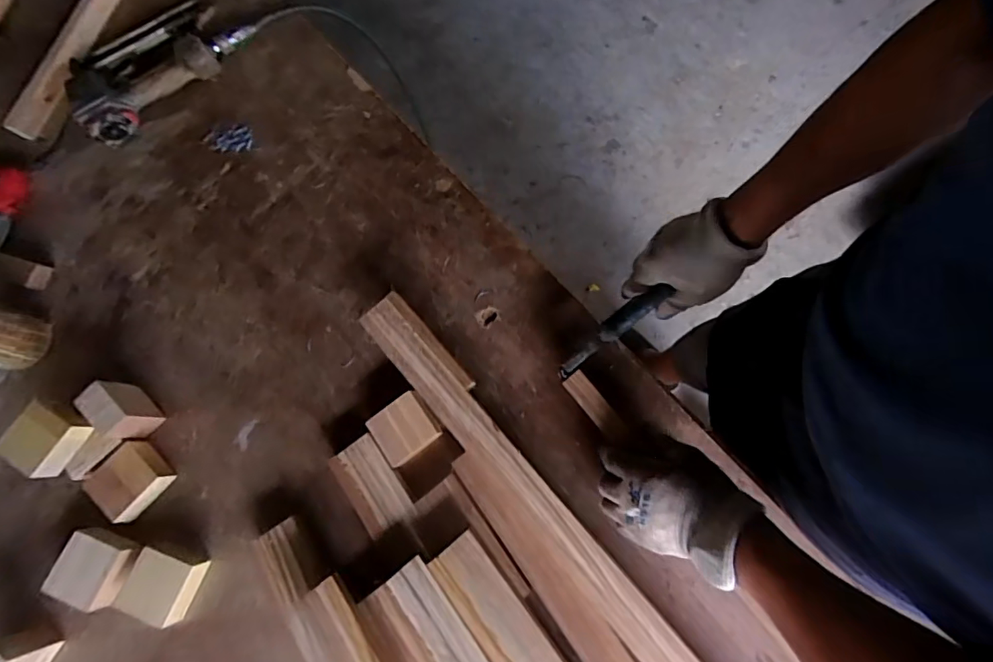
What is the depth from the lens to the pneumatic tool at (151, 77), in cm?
69.8
